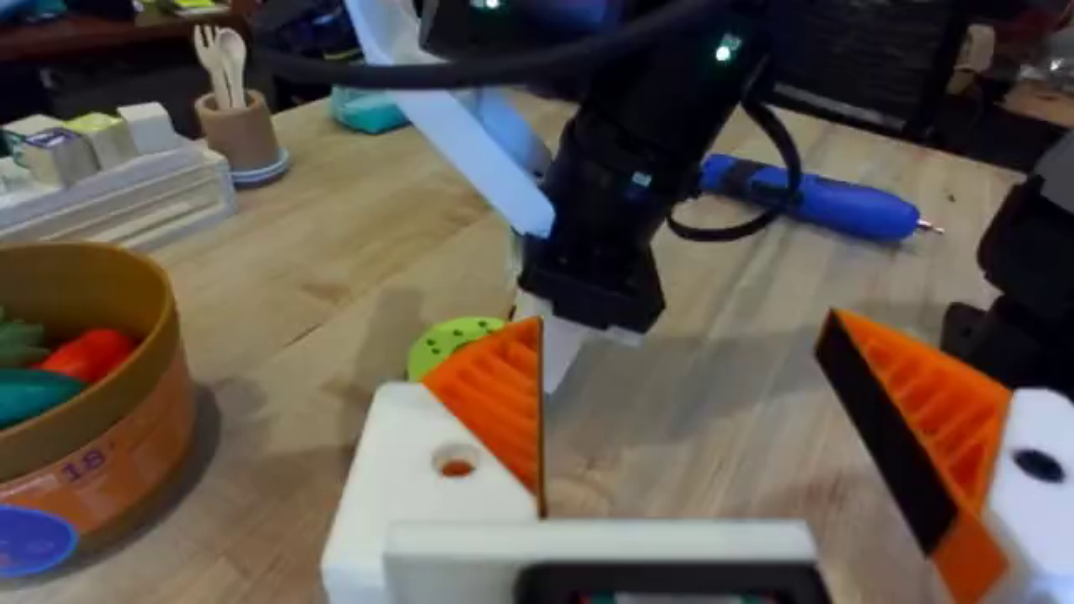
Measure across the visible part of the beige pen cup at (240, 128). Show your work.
True size ≈ 5.6 cm
Edge pixels: (207, 140), (270, 119)
Size in the image = √((270 - 207)² + (140 - 119)²) = 66 px
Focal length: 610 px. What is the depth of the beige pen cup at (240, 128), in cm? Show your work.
Distance = focal length × true size / size in the image = 610 × 5.6 / 66 = 51.8 cm
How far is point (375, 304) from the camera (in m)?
0.446
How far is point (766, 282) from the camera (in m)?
0.517
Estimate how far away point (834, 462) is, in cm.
36.9
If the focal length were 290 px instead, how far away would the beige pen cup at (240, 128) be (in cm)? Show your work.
Distance = focal length × true size / size in the image = 290 × 5.6 / 66 = 24.6 cm
